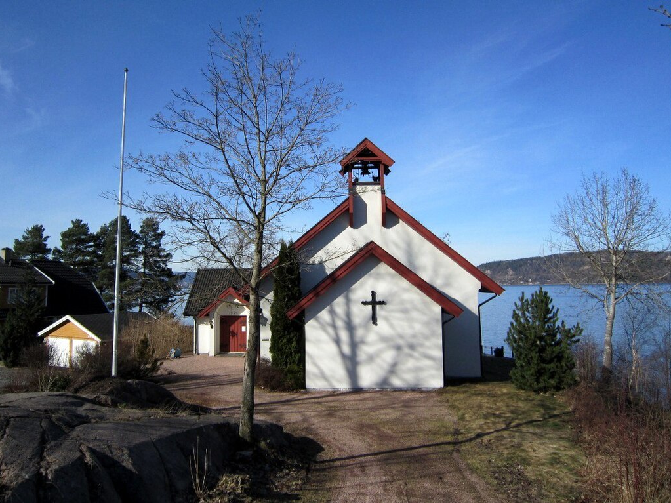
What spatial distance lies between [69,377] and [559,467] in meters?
12.3

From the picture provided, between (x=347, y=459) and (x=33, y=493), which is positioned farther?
(x=347, y=459)

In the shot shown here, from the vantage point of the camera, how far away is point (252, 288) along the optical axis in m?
8.69

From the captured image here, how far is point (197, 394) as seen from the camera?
15.6 meters

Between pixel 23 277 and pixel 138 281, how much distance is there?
34.6 m

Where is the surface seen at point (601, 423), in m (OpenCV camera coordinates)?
(5.20, 3.37, 9.17)

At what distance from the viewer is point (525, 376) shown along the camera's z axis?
15.0 metres

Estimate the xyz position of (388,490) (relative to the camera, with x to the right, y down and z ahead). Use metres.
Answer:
(0.85, 3.85, 7.46)

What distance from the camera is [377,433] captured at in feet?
35.1

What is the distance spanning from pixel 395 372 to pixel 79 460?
38.9 feet

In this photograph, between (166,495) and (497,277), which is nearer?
(166,495)

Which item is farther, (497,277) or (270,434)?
(497,277)

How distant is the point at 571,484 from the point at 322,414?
6.52 m

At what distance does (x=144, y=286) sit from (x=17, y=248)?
5396cm

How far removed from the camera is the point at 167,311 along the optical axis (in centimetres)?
872

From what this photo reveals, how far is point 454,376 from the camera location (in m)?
18.2

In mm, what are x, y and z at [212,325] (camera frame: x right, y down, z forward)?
(-7427, 4489, 27892)

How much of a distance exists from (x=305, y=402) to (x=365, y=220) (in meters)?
7.89

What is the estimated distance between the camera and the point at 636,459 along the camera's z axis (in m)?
5.98

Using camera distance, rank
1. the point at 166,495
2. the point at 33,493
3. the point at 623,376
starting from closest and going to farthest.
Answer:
the point at 33,493 < the point at 166,495 < the point at 623,376

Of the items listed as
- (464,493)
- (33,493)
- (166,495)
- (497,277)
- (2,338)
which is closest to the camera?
(33,493)

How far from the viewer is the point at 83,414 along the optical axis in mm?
6823

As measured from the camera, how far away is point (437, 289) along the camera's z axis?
1855 centimetres
